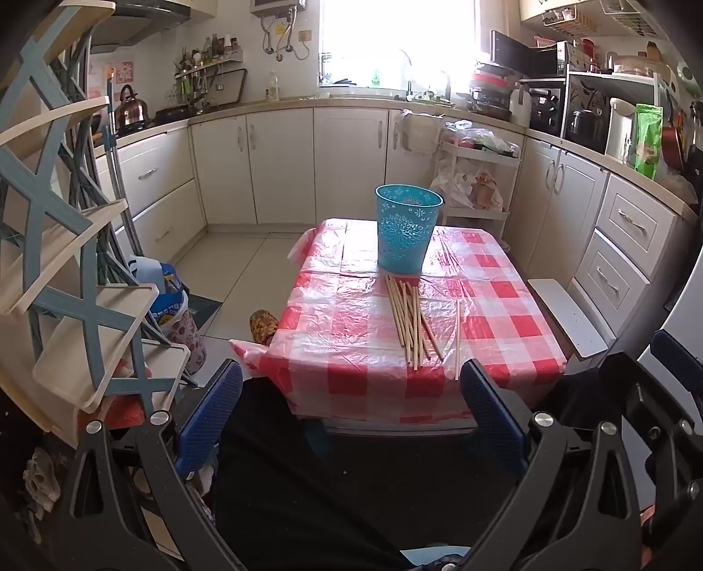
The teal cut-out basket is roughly 108 millimetres across.
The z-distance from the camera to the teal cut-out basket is 460 millimetres.
